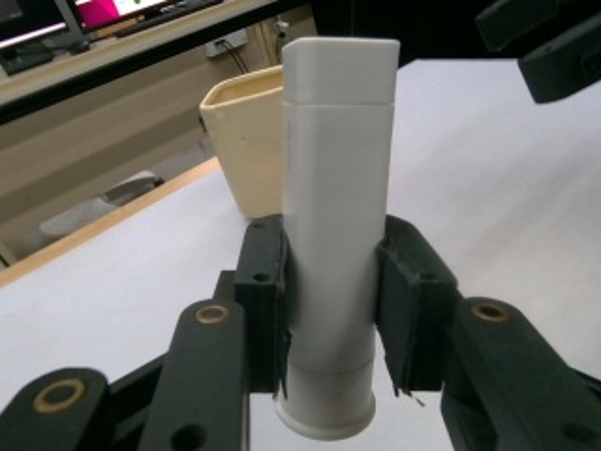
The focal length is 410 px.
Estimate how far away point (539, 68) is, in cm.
16.6
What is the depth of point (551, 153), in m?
0.33
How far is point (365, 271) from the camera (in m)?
0.09
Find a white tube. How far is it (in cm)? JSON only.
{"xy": [337, 235], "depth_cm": 8.8}
